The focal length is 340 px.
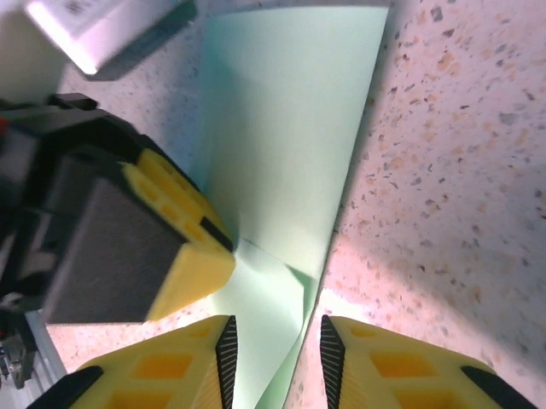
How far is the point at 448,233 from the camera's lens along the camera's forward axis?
10.4cm

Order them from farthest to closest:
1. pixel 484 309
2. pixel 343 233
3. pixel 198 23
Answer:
1. pixel 198 23
2. pixel 343 233
3. pixel 484 309

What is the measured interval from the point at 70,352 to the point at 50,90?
27.1 centimetres

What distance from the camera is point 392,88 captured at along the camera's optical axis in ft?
0.37

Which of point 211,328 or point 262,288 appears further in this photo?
point 262,288

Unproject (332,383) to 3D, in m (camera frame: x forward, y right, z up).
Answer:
(0.078, 0.014, -0.041)

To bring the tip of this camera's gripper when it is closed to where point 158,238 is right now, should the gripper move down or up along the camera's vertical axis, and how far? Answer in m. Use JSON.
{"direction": "up", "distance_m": 0.025}

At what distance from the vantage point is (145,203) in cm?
10.8

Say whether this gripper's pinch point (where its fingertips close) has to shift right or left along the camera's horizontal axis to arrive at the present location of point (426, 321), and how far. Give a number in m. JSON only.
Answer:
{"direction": "right", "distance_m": 0.049}

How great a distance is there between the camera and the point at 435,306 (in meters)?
0.11

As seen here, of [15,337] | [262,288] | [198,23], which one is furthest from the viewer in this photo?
[15,337]

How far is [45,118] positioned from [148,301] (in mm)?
69

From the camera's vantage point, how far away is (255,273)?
6.14 inches

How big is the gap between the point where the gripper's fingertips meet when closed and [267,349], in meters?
0.07

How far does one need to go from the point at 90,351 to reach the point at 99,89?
0.21 metres

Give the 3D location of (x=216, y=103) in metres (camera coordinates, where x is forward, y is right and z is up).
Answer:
(0.170, -0.030, 0.053)

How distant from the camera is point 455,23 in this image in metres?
0.10

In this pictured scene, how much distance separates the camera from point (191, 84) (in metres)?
0.18

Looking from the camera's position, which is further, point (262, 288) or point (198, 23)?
point (198, 23)

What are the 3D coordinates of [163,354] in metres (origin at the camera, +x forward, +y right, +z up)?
(0.069, -0.023, -0.031)

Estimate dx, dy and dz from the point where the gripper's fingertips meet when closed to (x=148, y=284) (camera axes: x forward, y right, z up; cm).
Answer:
(2.3, -4.6, 0.8)

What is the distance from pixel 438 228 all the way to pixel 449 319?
0.095 feet

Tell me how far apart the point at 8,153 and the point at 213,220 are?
0.08 metres

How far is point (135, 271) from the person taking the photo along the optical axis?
0.373 feet

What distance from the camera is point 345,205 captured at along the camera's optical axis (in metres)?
0.13

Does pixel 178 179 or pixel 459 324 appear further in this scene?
pixel 178 179
